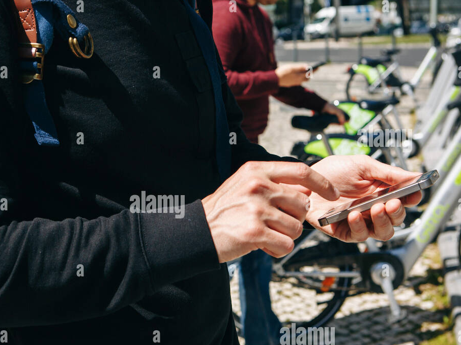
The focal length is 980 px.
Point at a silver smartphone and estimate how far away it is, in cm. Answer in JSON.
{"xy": [380, 197], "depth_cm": 91.7}
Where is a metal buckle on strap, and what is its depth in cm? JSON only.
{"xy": [37, 56], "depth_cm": 81.8}
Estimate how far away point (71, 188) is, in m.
0.852
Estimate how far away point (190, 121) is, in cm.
92.1
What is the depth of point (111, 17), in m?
0.871
